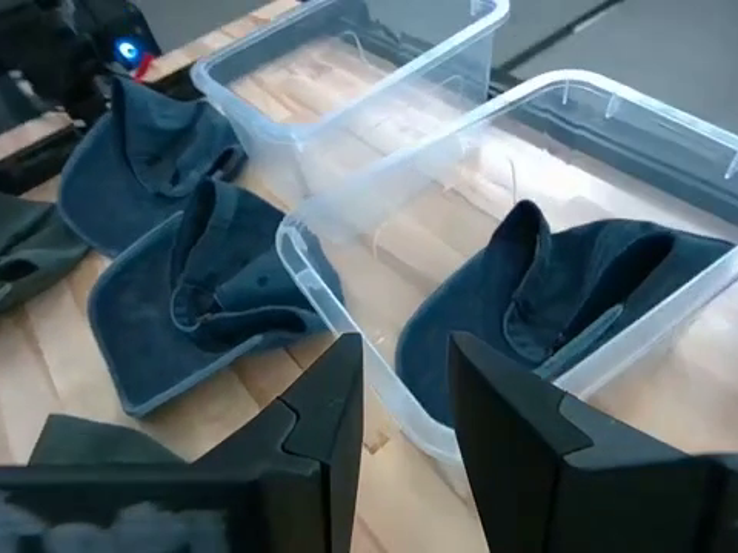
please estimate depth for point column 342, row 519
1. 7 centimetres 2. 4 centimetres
1
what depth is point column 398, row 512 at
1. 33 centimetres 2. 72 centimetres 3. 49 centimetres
1
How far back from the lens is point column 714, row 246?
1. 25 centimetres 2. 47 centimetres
1
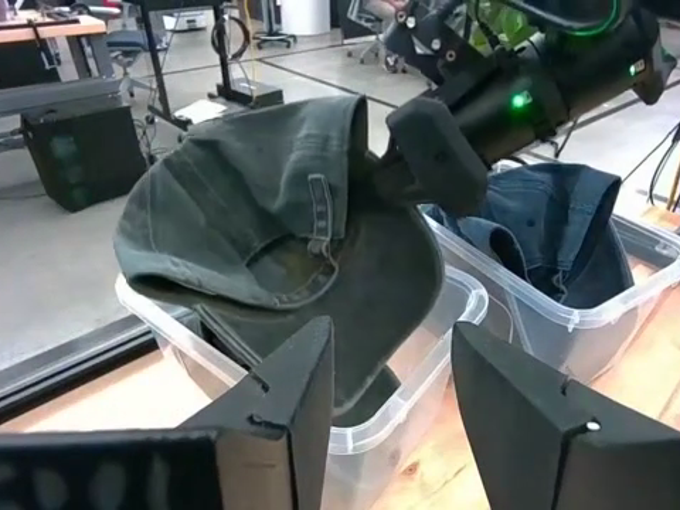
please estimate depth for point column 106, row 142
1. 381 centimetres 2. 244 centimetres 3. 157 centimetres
2
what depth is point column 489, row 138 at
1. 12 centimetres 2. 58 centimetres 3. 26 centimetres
3
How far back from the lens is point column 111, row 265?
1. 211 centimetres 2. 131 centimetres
1
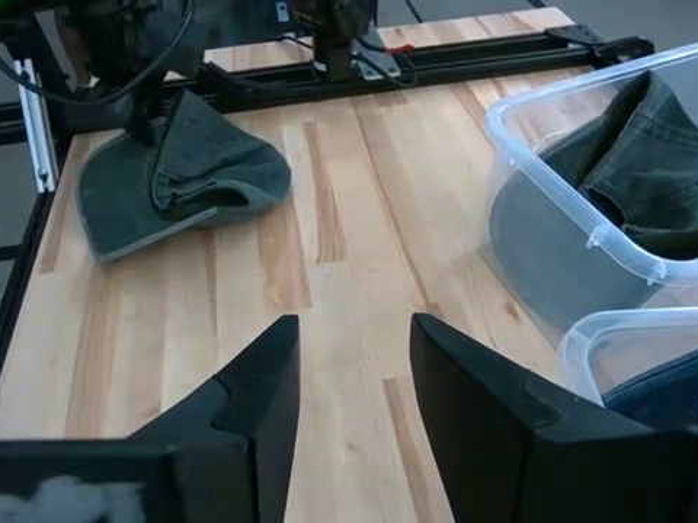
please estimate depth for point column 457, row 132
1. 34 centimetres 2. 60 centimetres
2
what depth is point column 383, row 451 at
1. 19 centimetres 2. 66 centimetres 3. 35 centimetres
3
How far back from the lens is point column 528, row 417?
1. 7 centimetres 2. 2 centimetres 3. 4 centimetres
1
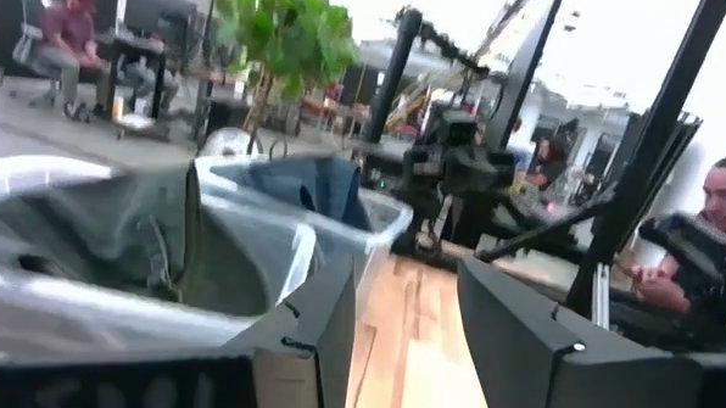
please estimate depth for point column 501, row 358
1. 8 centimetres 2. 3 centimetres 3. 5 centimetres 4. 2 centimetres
1
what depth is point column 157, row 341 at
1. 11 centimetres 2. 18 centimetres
2
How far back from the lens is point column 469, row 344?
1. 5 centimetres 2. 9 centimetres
2
